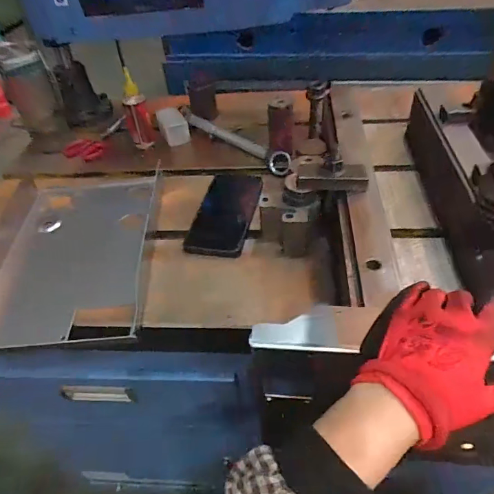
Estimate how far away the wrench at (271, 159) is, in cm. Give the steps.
Edge pixels: (178, 110), (291, 162)
True size across the view ≈ 22.3 cm
Apparent size = √((291 − 178)² + (162 − 110)²) = 124 px
Focal length ≈ 410 px
Distance from the camera = focal length × true size ÷ apparent size = 410 × 22.3 ÷ 124 = 73.7 cm
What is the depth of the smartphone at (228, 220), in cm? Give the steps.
Edge pixels: (239, 173), (209, 256)
True size across the view ≈ 12.8 cm
Apparent size = √((239 − 209)² + (256 − 173)²) = 88 px
Distance from the camera = focal length × true size ÷ apparent size = 410 × 12.8 ÷ 88 = 59.6 cm
